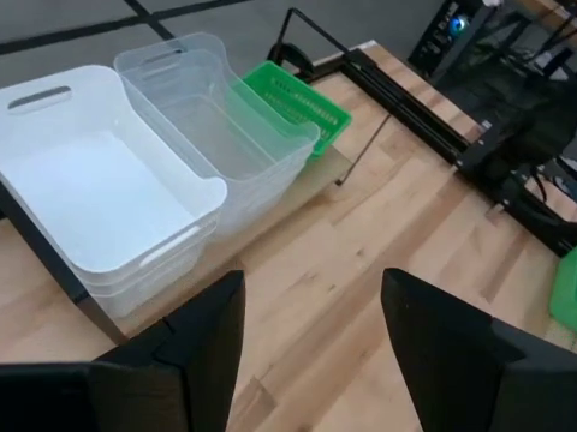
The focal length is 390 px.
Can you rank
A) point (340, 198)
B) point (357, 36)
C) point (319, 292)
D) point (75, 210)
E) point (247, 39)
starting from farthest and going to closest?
point (357, 36), point (247, 39), point (340, 198), point (319, 292), point (75, 210)

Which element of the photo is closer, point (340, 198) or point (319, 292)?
point (319, 292)

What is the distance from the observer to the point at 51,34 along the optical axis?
184.5 centimetres

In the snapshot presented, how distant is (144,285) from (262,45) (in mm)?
2302

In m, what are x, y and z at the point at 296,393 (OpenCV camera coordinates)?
(0.008, 0.197, 0.430)

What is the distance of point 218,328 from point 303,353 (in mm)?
410

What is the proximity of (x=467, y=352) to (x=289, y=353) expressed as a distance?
0.41 m

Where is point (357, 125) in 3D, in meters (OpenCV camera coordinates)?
(0.130, -0.171, 0.742)

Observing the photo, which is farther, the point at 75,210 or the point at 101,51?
the point at 101,51

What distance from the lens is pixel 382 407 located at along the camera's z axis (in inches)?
17.88

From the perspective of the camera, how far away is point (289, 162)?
0.40m

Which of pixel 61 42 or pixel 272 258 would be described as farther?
pixel 61 42

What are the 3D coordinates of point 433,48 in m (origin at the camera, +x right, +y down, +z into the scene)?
(1.012, -1.174, 2.754)

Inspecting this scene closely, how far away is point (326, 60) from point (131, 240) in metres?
0.57

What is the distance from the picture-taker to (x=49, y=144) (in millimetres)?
398

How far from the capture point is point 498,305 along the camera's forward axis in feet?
1.98

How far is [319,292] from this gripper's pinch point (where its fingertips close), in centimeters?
41.2

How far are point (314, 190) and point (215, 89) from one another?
188mm

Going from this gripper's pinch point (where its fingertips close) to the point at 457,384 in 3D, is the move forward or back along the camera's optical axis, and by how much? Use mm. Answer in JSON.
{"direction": "back", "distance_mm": 40}

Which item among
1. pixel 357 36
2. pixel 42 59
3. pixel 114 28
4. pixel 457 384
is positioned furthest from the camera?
pixel 357 36

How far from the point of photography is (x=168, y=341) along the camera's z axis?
0.07 meters

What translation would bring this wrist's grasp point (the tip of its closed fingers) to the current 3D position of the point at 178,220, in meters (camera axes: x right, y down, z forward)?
(-0.128, -0.016, 0.315)

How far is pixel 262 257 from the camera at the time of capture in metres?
0.51

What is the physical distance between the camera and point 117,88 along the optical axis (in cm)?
39.0

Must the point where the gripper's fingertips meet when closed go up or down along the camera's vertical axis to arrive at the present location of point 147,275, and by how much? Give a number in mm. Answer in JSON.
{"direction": "down", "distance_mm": 30}

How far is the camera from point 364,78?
815mm

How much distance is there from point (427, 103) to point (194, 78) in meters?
0.57
